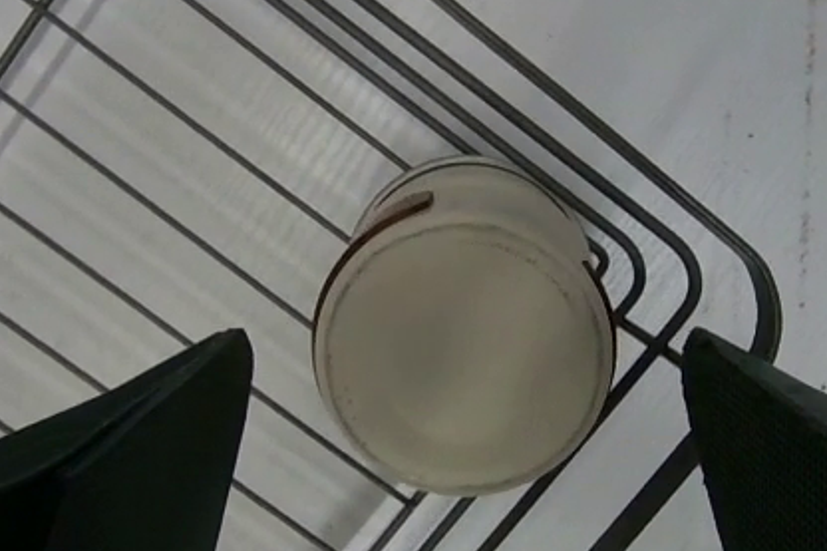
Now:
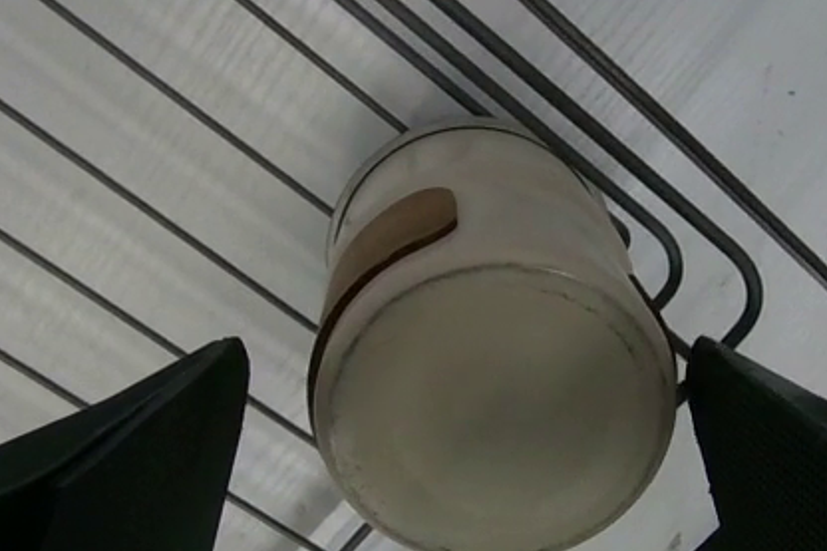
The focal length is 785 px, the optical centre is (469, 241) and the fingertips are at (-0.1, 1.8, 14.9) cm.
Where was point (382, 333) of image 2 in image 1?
[365, 283]
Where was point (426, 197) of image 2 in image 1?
[412, 195]
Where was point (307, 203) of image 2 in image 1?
[332, 236]
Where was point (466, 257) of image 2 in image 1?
[430, 222]
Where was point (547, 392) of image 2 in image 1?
[502, 334]
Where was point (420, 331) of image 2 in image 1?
[395, 282]
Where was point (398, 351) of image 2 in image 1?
[379, 299]
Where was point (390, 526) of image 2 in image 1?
[377, 455]
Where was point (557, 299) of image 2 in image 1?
[502, 252]
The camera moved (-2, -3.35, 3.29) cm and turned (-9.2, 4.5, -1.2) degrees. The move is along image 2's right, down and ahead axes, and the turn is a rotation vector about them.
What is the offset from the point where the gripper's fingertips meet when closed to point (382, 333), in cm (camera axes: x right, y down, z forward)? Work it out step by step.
Match in image 1: (365, 283)
Lens distortion: small
Corrected for the turn = (365, 283) rotated by (9.2, -4.5, 1.2) degrees = (301, 153)
Shift in y = 153 - 333 = -180 px
Pixels from centre = 153 - 241 = -88 px
Depth = (focal length * move down - pixels from centre * move ahead) / shift = (785 * (-3.35) - (-88) * 3.29) / (-180) = (-2629.75 - (-289.52)) / (-180) = -2340.23 / (-180) = 13.0 cm
Right of the camera = (x - centre x) * depth / focal length = (382 - 469) * 13.0 / 785 = -1.4 cm
Down from the camera = (y - centre y) * depth / focal length = (333 - 241) * 13.0 / 785 = 1.5 cm
From the fingertips = (right, down, depth) - fingertips = (-1.4, 1.5, 13.0) - (-0.1, 1.8, 14.9) = (-1.3, -0.3, -1.9) cm
Between the fingers? maybe
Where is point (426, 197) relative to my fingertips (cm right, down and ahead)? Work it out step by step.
Match in image 1: (412, 195)
Lens distortion: small
Corrected for the turn = (412, 195) rotated by (9.2, -4.5, 1.2) degrees = (350, 63)
Shift in y = 63 - 197 = -134 px
Pixels from centre = 63 - 241 = -178 px
Depth = (focal length * move down - pixels from centre * move ahead) / shift = (785 * (-3.35) - (-178) * 3.29) / (-134) = (-2629.75 - (-585.62)) / (-134) = -2044.13 / (-134) = 15.3 cm
Right of the camera = (x - centre x) * depth / focal length = (426 - 469) * 15.3 / 785 = -0.8 cm
Down from the camera = (y - centre y) * depth / focal length = (197 - 241) * 15.3 / 785 = -0.9 cm
From the fingertips = (right, down, depth) - fingertips = (-0.8, -0.9, 15.3) - (-0.1, 1.8, 14.9) = (-0.7, -2.7, 0.4) cm
Between the fingers? no
